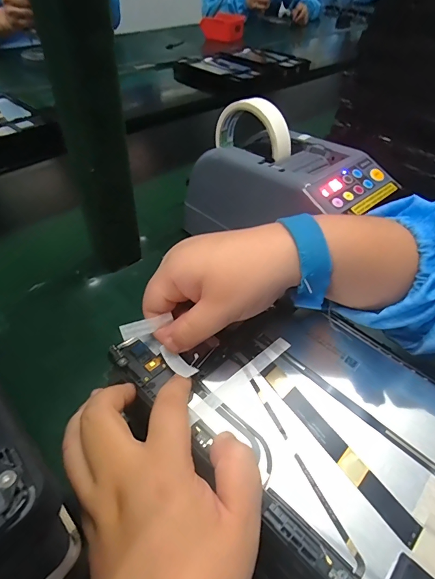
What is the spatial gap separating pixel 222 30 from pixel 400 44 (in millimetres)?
1203

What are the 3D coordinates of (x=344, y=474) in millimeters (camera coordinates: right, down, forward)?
(69, 101, 199)

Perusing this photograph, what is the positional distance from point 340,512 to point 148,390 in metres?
0.125

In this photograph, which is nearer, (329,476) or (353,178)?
(329,476)

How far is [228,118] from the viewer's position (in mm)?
397

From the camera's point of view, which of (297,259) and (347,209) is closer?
(297,259)

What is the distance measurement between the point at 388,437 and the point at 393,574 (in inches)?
2.68

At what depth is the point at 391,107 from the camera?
455 mm

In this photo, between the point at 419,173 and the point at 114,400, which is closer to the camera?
the point at 114,400

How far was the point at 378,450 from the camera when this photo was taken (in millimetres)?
210

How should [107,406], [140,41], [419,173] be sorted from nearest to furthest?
1. [107,406]
2. [419,173]
3. [140,41]

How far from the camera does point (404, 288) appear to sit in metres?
0.235

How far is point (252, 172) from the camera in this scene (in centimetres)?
34.1

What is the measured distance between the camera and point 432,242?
227mm

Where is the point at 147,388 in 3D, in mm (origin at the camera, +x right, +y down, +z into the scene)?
(-44, 62, 228)

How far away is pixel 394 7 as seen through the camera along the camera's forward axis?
39.3cm

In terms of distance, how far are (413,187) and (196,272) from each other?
393 millimetres

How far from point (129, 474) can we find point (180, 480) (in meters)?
0.025

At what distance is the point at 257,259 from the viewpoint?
0.210 m

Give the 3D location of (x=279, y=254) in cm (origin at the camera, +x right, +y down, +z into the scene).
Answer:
(3.6, -2.0, 21.1)

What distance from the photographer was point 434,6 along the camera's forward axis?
390 mm

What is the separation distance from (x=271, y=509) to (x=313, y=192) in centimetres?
23.6

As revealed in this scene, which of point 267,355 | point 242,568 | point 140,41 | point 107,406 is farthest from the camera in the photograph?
point 140,41
